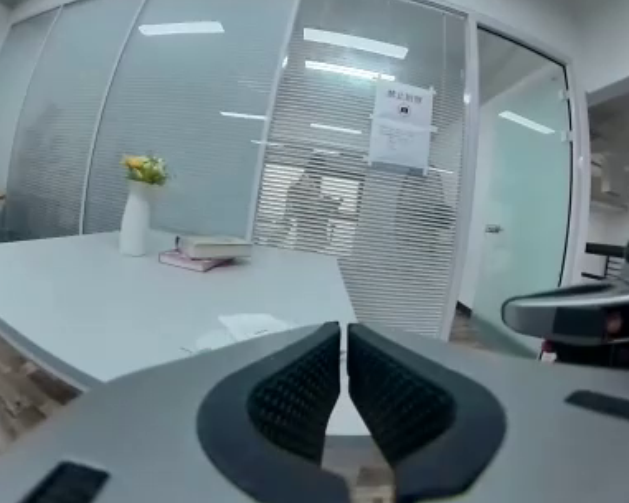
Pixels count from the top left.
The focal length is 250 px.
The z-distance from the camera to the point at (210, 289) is 614 mm.
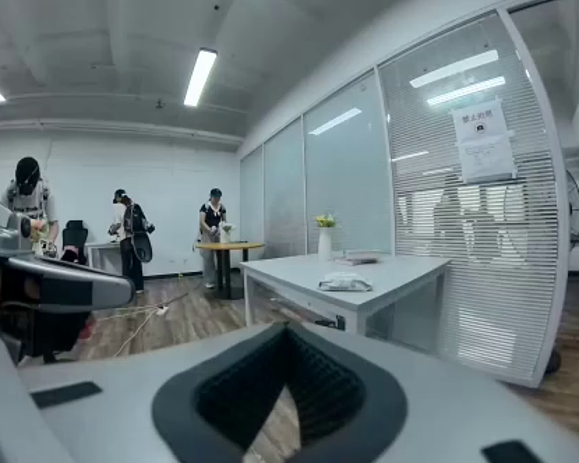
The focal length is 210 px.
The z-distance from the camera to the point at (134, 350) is 1407 mm.
